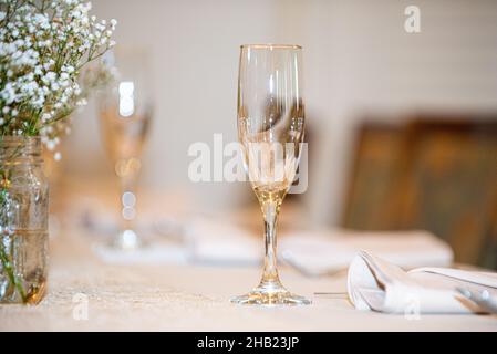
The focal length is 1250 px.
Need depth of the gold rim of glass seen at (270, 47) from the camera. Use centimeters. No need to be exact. 98 cm
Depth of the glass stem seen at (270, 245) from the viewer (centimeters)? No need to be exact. 100 cm
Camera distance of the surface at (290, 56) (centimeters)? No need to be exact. 98 cm
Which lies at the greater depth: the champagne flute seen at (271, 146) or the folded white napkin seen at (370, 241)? the folded white napkin
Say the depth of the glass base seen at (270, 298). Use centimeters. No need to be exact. 100 cm
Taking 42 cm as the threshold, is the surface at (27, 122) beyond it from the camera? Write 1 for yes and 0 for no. 1
